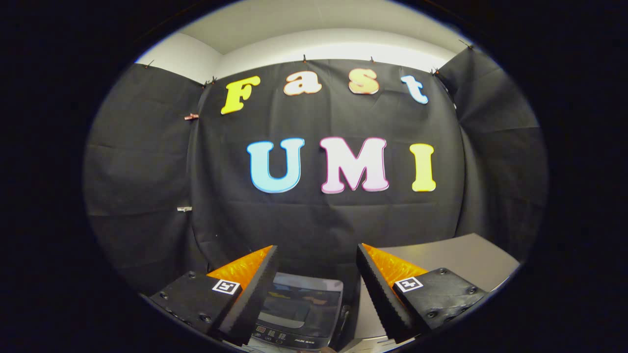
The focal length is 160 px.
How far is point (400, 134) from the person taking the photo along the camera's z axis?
30.66 inches

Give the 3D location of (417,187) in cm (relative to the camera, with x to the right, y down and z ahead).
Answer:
(54.8, 2.4, 76.3)

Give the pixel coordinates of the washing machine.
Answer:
(299, 309)

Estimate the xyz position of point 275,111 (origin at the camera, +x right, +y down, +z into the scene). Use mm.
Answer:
(-246, -478, 818)

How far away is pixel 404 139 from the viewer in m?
0.777

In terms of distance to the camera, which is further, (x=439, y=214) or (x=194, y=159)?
(x=194, y=159)

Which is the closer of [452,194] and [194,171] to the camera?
[452,194]

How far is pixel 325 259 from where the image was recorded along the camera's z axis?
2.577ft

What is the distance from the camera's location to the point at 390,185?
779mm

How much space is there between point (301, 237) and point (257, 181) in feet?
1.356

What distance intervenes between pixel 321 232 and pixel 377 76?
1158mm

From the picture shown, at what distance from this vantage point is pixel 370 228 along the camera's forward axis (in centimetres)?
77.5

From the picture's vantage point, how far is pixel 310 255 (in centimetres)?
79.1

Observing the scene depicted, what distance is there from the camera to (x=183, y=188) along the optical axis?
75.9 centimetres

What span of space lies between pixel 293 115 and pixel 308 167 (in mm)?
350

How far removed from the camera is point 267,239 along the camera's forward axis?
805 mm

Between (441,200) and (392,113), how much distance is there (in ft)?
2.136
